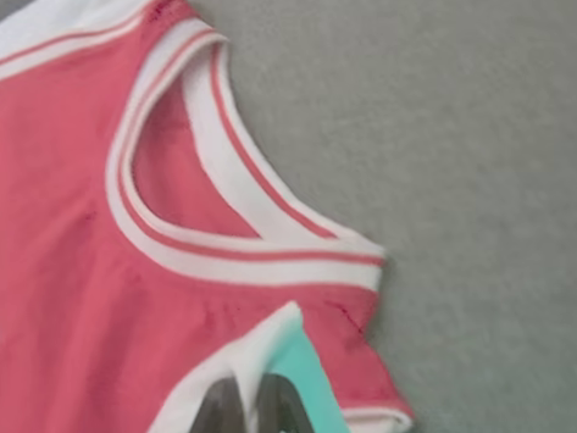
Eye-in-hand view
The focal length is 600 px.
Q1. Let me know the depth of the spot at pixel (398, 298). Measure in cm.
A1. About 19.9 cm

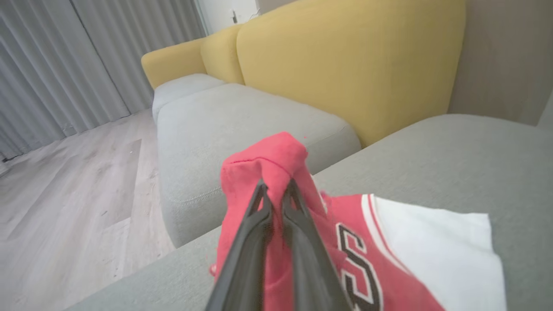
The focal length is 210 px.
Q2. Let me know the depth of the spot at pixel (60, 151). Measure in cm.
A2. About 230.1 cm

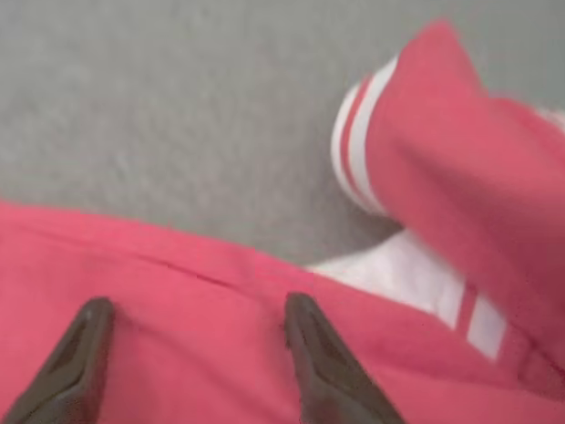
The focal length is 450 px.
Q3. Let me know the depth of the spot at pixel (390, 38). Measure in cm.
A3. About 22.3 cm

